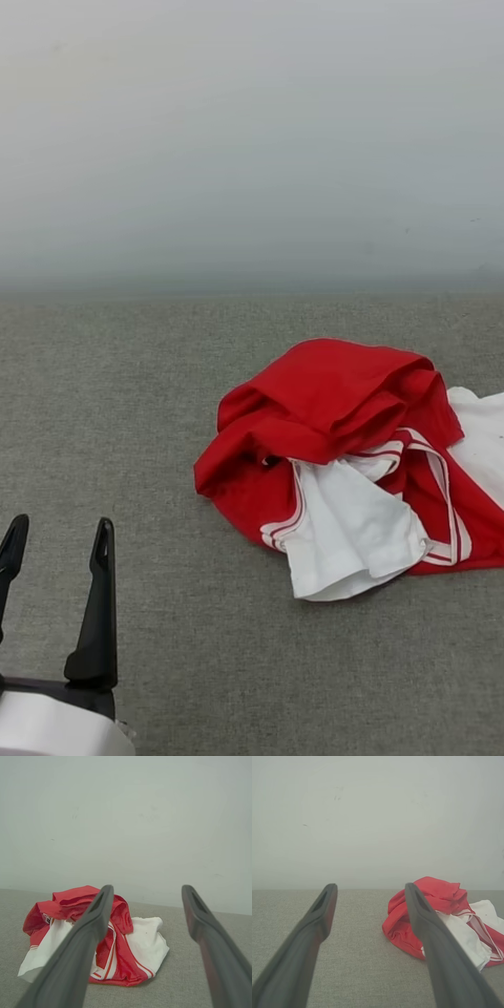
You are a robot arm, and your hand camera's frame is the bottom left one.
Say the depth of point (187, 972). 0.274 m
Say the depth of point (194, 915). 0.077 m
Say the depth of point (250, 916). 0.471 m
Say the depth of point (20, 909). 0.484 m
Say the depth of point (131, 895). 0.708 m
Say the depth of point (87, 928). 0.081 m
